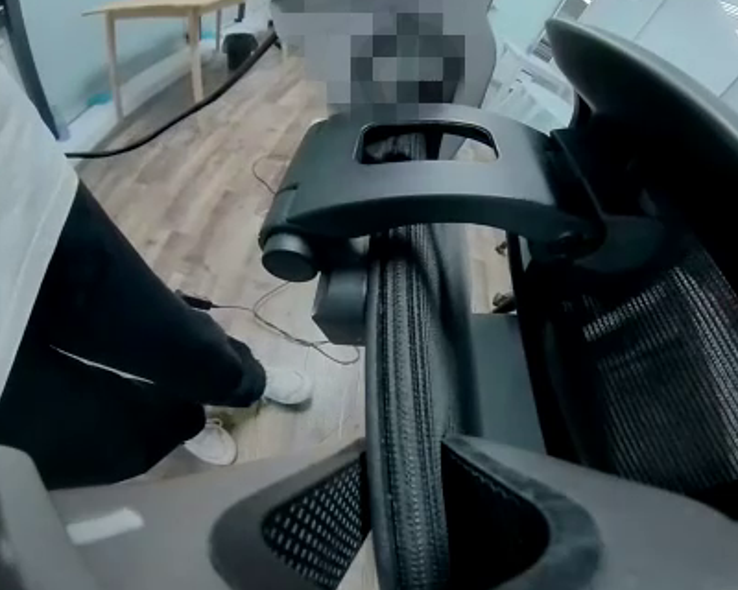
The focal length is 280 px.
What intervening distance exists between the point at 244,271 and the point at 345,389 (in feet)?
1.91

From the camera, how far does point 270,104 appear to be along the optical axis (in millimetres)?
1640

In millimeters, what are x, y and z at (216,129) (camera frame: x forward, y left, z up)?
(1413, 888, 929)

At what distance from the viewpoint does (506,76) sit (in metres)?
2.23

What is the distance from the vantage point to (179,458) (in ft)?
2.31

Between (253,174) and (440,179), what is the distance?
144.3cm

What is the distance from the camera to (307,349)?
3.135 feet

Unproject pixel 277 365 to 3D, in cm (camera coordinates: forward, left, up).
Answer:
(91.1, 30.7, -23.3)

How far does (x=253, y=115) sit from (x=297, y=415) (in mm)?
1709

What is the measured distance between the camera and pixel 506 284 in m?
1.31

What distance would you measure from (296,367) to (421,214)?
900mm

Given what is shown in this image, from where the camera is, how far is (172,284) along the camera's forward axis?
96.4 centimetres

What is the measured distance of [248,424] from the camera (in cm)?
80.0

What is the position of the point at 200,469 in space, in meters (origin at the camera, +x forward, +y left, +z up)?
(0.701, 0.517, -0.501)

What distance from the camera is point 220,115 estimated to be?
1.48 metres

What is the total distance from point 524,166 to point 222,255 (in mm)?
1159

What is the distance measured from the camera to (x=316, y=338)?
978mm

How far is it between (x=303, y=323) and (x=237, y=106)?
1.55 meters
